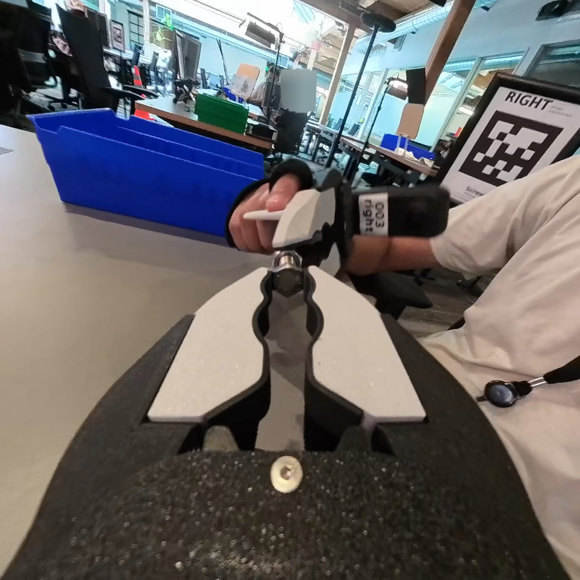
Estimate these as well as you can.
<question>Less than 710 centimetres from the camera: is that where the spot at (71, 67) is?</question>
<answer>yep</answer>
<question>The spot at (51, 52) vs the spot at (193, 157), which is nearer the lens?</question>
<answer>the spot at (193, 157)</answer>
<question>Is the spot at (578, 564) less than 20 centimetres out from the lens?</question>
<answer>nope</answer>
